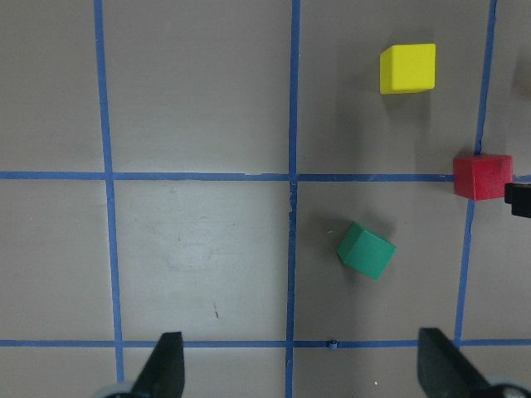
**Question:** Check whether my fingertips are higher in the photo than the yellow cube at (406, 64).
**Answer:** No.

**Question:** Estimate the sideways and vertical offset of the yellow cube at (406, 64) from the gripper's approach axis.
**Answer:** It's 0.142 metres to the right and 0.179 metres up in the gripper's frame.

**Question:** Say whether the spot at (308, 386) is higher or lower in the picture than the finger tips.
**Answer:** In the picture, the spot at (308, 386) appears lower than the finger tips.

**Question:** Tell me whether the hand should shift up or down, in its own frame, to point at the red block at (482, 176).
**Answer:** In the tool frame, pointing straight at the red block at (482, 176) requires the gripper to move up.

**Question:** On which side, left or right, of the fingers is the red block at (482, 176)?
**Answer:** Right, that's it.

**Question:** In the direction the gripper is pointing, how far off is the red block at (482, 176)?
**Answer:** It's 0.308 metres.

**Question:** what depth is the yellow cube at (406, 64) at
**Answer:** Roughly 0.433 metres from the viewpoint.

